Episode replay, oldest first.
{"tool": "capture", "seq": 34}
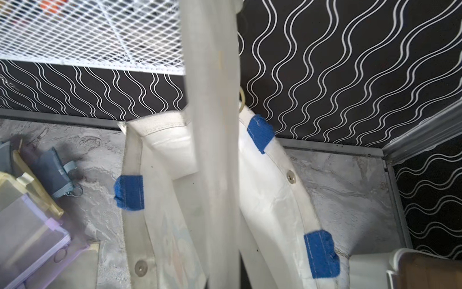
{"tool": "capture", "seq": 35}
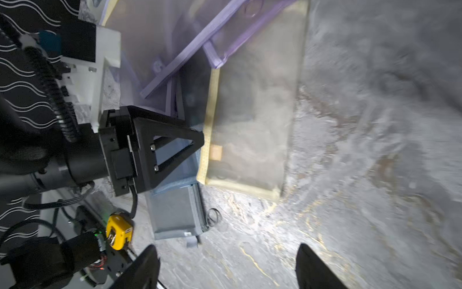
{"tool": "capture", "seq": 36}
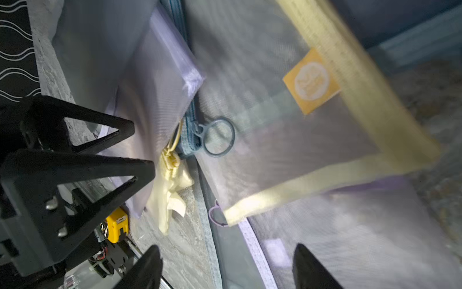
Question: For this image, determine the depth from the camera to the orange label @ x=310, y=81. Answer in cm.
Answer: around 10.7cm

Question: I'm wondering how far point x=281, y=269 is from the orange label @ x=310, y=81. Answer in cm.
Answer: around 13.8cm

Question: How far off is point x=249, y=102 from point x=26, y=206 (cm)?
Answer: around 14.0cm

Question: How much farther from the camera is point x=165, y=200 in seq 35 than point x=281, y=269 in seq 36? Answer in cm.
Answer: 16.9cm

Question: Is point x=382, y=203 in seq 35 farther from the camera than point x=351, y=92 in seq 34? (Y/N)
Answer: N

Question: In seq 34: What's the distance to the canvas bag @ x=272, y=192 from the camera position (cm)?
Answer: around 28.1cm

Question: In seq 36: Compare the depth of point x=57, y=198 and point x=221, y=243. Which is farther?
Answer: point x=221, y=243

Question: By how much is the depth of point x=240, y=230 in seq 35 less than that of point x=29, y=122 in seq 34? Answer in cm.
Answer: 22.2cm

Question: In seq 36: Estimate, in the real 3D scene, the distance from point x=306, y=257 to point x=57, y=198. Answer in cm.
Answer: around 14.3cm

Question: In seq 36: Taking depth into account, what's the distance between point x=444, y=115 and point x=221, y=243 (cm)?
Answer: around 18.2cm

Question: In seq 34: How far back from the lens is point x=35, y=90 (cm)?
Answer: around 45.8cm

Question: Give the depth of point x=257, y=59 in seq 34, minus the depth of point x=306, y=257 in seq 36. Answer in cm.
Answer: 24.5cm

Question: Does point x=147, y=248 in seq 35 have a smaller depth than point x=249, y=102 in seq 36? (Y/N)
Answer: Y

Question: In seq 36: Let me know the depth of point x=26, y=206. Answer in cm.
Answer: around 10.1cm

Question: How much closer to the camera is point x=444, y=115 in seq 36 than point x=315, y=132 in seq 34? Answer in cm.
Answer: 37.8cm

